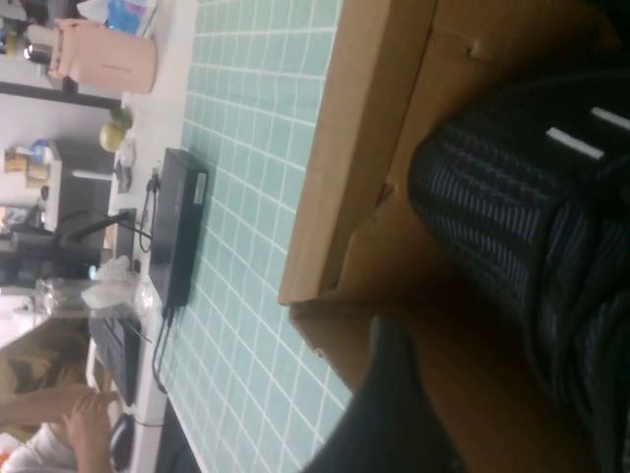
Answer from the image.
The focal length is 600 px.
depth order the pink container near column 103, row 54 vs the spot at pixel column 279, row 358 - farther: pink container near column 103, row 54
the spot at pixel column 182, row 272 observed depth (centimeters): 87.6
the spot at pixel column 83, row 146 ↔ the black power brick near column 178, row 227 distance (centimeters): 391.2
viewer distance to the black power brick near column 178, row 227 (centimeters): 85.5
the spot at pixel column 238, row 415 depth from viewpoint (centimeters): 68.9
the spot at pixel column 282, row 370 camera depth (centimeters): 59.1
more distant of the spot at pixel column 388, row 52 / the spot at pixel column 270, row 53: spot at pixel column 270, row 53
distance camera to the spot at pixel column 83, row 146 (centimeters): 440.0
